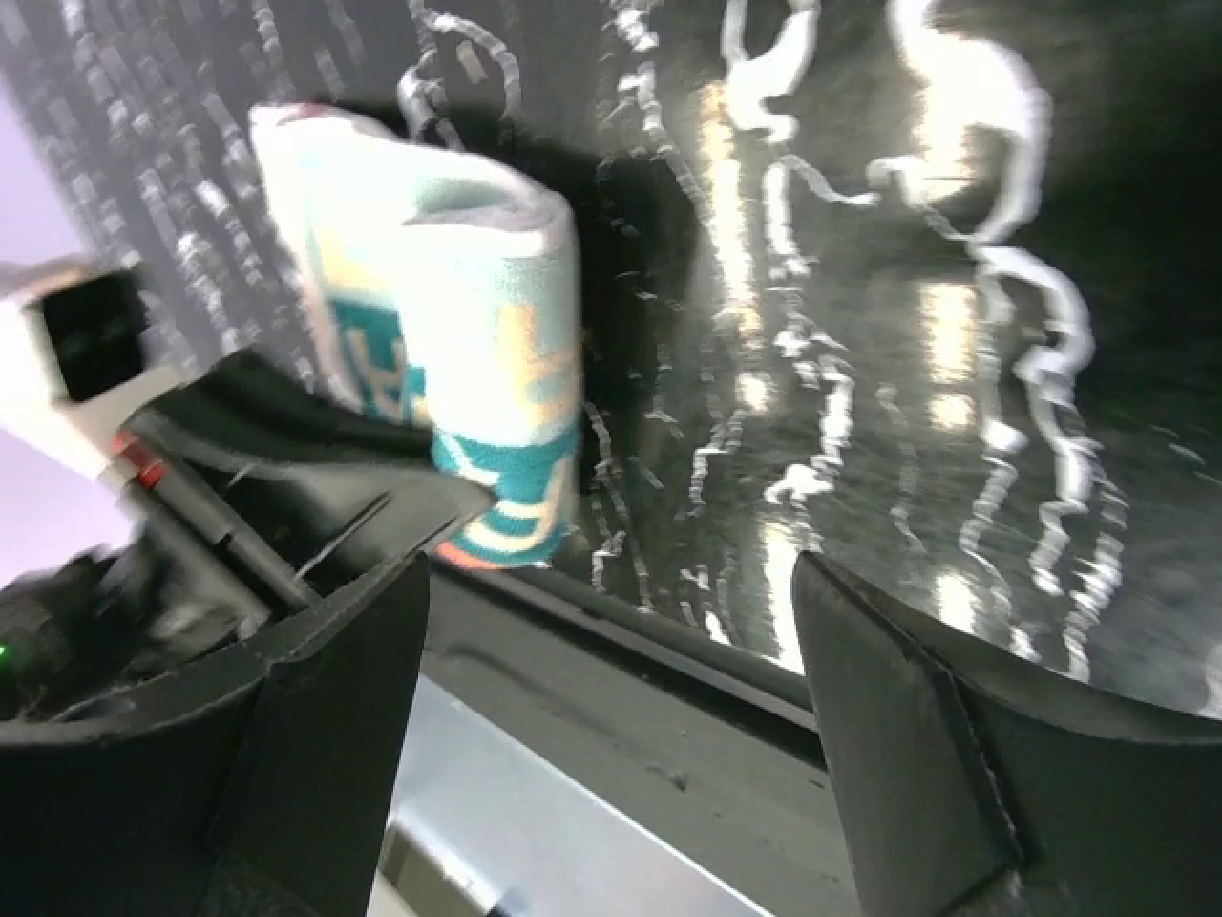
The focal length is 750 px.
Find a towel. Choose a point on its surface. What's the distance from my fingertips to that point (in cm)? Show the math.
Where the fingertips would meet: at (609, 564), depth ~ 14.9 cm
Towel: at (434, 256), depth ~ 19.6 cm
Ahead = object depth - fingertip depth = 19.6 - 14.9 = 4.7 cm
Right of the fingertips ~ -4.7 cm
Down from the fingertips ~ -7.4 cm
Straight-line distance = sqrt(ahead**2 + right**2 + down**2) = sqrt(4.7**2 + (-4.7)**2 + (-7.4)**2) = 9.9 cm
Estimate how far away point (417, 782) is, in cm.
74.7
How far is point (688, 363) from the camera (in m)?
0.216
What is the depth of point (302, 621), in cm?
10.3
